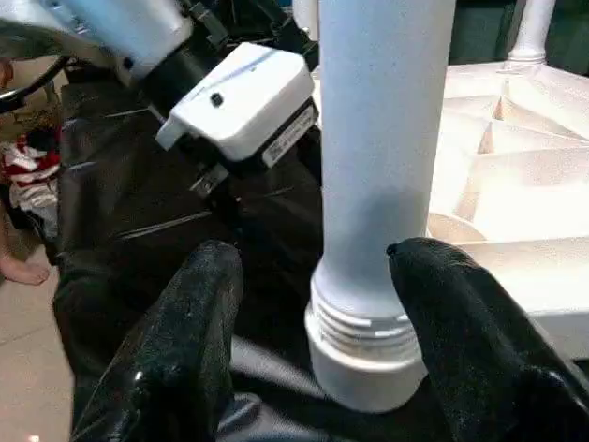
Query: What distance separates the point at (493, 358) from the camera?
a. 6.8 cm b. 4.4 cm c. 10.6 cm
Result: a
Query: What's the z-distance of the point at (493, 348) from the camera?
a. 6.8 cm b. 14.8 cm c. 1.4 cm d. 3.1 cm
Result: a
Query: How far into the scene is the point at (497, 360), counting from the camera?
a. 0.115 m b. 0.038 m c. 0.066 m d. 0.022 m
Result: c
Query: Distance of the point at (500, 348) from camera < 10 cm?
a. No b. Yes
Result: b
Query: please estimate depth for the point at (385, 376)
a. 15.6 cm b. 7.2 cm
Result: a
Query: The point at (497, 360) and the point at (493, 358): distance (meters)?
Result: 0.001 m
